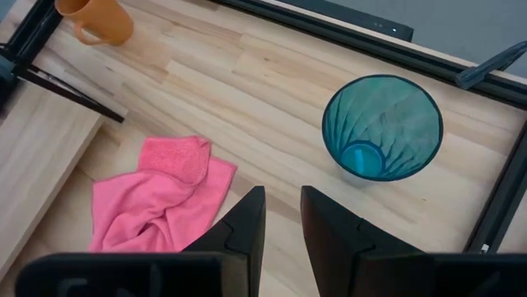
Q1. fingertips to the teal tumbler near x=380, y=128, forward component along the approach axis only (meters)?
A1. The teal tumbler near x=380, y=128 is 0.209 meters ahead.

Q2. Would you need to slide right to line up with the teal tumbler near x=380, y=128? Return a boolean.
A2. True

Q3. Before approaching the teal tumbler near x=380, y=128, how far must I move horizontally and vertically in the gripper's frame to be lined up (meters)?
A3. Shift 0.131 meters right and 0.030 meters down.

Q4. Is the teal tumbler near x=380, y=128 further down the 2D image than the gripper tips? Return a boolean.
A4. False.

